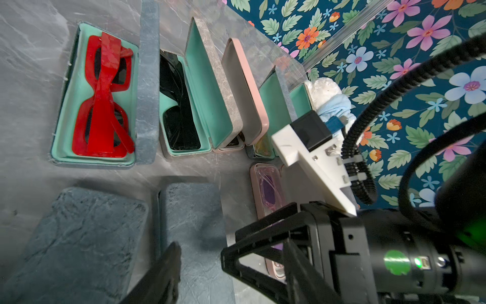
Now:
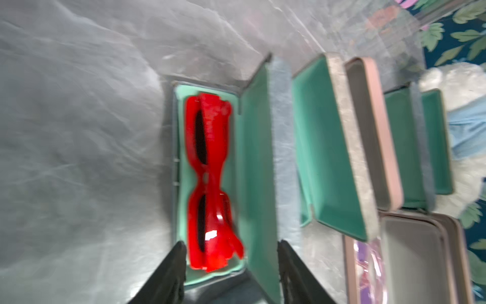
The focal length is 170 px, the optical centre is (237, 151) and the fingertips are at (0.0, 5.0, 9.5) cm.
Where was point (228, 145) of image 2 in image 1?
[129, 78]
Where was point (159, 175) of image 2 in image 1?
[52, 81]
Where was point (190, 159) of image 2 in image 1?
[88, 78]
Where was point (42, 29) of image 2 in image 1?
out of view
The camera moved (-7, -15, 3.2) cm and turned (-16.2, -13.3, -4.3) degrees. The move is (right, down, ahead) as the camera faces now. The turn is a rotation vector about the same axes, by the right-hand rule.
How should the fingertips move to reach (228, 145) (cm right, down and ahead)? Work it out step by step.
In image 1: (129, 78)
Lens distortion: small
With the camera's turn undone = (129, 78) rotated by (16.2, 13.3, 4.3) degrees = (172, 17)
Parallax in y = 17 − 145 = -128 px
Pixels from centre = 17 − 151 = -134 px
Depth = (focal length × move down − pixels from centre × move ahead) ÷ parallax = (170 × (-15) − (-134) × 3.2) ÷ (-128) = (-2550 − (-428.8)) ÷ (-128) = -2121.2 ÷ (-128) = 16.6 cm
Right of the camera = (x − centre x) × depth ÷ focal length = (228 − 237) × 16.6 ÷ 170 = -0.9 cm
Down from the camera = (y − centre y) × depth ÷ focal length = (145 − 151) × 16.6 ÷ 170 = -0.6 cm
Offset = (right, down, depth) − fingertips = (-0.9, -0.6, 16.6) − (0.0, 5.0, 9.5) = (-0.9, -5.6, 7.1) cm
Between the fingers? no
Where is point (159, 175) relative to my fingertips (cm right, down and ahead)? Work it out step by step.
In image 1: (52, 81)
Lens distortion: small
With the camera's turn undone = (52, 81) rotated by (16.2, 13.3, 4.3) degrees = (107, 25)
Parallax in y = 25 − 175 = -150 px
Pixels from centre = 25 − 151 = -126 px
Depth = (focal length × move down − pixels from centre × move ahead) ÷ parallax = (170 × (-15) − (-126) × 3.2) ÷ (-150) = (-2550 − (-403.2)) ÷ (-150) = -2146.8 ÷ (-150) = 14.3 cm
Right of the camera = (x − centre x) × depth ÷ focal length = (159 − 237) × 14.3 ÷ 170 = -6.6 cm
Down from the camera = (y − centre y) × depth ÷ focal length = (175 − 151) × 14.3 ÷ 170 = 2.0 cm
Offset = (right, down, depth) − fingertips = (-6.6, 2.0, 14.3) − (0.0, 5.0, 9.5) = (-6.6, -3.0, 4.8) cm
Between the fingers? no
